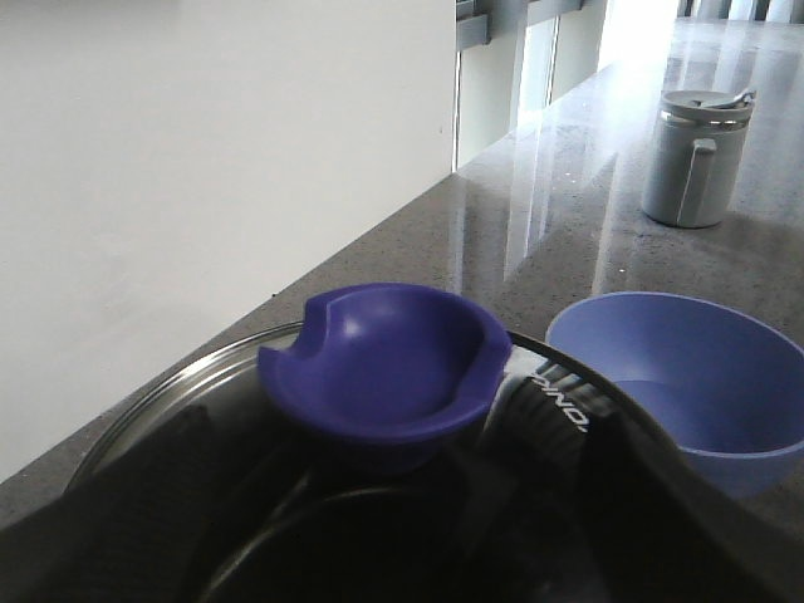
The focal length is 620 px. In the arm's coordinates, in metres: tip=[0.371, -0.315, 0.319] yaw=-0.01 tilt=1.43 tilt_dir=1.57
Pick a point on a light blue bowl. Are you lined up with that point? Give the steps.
Light blue bowl: pixel (716, 376)
Spot straight below the gripper: below the image
Gap right in the image ≈ 0.199 m
Gap up in the image ≈ 0.232 m
Image right, in the arm's axes = (cos(yaw), sin(yaw)) = (cos(-0.01), sin(-0.01)) = (1.000, -0.010)
Image up, in the arm's axes = (-sin(yaw), cos(yaw)) = (0.010, 1.000)
Move = gap right * image right + gap up * image up = 0.199 * (1.000, -0.010) + 0.232 * (0.010, 1.000) = (0.201, 0.230) m
New position = tip + move = (0.371, -0.315) + (0.201, 0.230) = (0.572, -0.085) m
Length of the move = sqrt(0.201^2 + 0.230^2) = 0.305 m
Lined up (within 0.02 m)? 0.305 >= 0.02, so no
